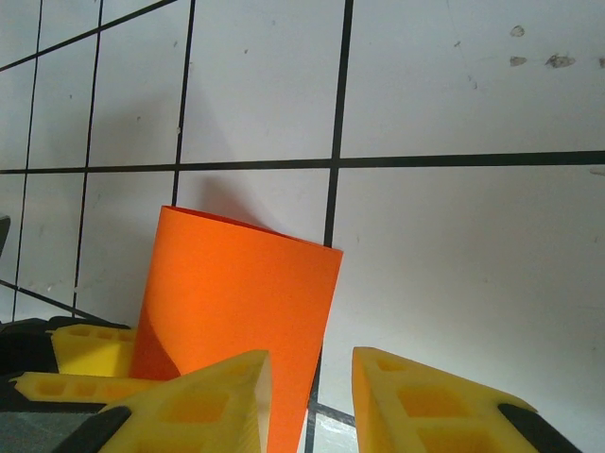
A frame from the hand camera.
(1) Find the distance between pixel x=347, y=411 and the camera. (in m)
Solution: Roughly 0.145 meters
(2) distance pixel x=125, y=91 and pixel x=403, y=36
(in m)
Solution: Roughly 0.184 meters
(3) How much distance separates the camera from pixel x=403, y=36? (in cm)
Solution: Roughly 13.9 centimeters
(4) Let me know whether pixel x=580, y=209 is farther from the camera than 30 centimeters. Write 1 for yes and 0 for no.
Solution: 0
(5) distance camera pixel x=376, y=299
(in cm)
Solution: Roughly 14.0 centimeters
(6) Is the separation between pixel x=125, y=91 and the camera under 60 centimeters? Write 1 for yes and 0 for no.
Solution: 1
